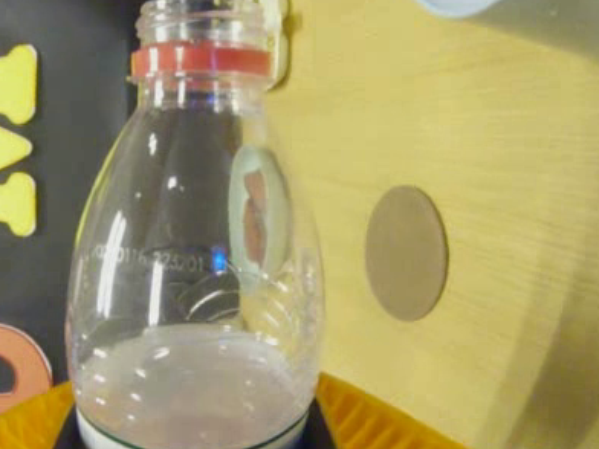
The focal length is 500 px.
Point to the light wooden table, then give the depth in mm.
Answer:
[567, 223], 228 mm

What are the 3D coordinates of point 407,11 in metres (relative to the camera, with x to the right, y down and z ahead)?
(0.088, -0.177, 0.338)

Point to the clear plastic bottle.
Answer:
(193, 286)

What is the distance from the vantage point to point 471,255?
0.301 m

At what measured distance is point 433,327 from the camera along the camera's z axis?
33.4 cm

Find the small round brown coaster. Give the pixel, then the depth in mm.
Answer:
(405, 254), 368 mm

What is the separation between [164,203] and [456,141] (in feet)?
0.848

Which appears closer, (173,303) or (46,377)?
(173,303)

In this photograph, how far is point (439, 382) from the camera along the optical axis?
32.0 cm

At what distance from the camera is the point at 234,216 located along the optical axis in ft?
0.314

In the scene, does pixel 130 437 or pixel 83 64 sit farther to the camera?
pixel 83 64

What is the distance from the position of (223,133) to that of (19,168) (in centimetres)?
77.9

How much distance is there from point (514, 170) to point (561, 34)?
4.93 inches

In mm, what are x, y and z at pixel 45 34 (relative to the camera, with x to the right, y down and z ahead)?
(-415, -367, 703)

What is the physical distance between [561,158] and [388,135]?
0.578 feet

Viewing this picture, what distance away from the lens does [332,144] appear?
1.585ft

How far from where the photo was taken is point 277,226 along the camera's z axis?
0.100m

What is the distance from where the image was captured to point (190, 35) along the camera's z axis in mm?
93

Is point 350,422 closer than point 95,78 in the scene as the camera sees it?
Yes

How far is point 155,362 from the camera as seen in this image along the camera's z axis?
9.5 cm
